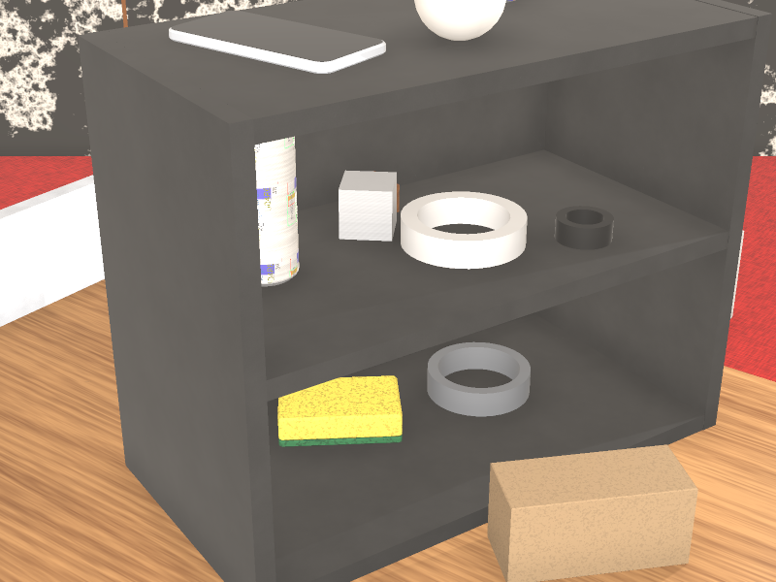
Would you mind estimating how wide the cube at (368,206) is?
A. 47 mm
B. 22 mm
C. 219 mm
D. 101 mm
Answer: A
How far does the sponge at (342,413) sit from the box at (590,513)?
A. 381 mm
B. 106 mm
C. 249 mm
D. 163 mm
Answer: C
hey which is further back, the sponge at (342,413) or the phone
A. the sponge
B. the phone
Answer: A
